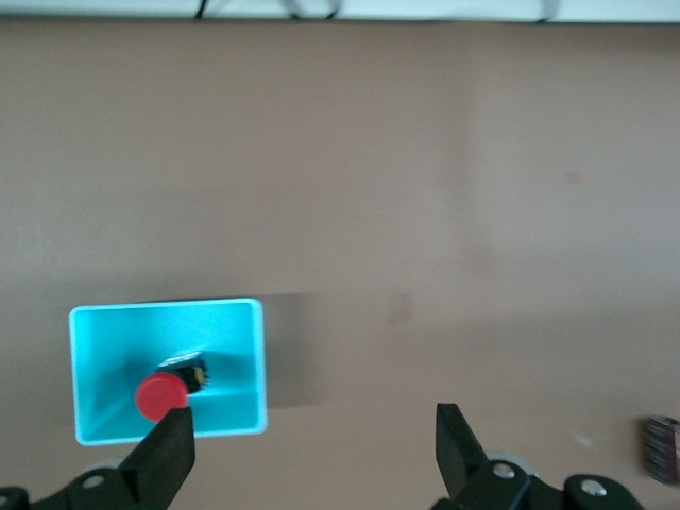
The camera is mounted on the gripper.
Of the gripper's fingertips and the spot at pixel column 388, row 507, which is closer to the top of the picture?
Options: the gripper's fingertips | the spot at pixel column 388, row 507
the gripper's fingertips
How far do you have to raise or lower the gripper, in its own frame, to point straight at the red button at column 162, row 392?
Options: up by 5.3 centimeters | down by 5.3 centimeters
down by 5.3 centimeters
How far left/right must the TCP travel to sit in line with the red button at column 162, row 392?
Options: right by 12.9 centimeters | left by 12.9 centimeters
left by 12.9 centimeters
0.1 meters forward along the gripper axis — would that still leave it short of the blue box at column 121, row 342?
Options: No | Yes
Yes
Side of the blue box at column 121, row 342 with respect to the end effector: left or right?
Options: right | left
left
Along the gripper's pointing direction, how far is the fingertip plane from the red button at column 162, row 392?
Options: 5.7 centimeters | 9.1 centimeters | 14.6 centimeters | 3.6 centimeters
14.6 centimeters
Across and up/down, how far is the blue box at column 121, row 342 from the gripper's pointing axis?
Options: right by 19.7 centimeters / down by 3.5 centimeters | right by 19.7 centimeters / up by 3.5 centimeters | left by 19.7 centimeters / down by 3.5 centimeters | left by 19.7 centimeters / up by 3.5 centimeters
left by 19.7 centimeters / down by 3.5 centimeters
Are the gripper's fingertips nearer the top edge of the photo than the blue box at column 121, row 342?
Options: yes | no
no
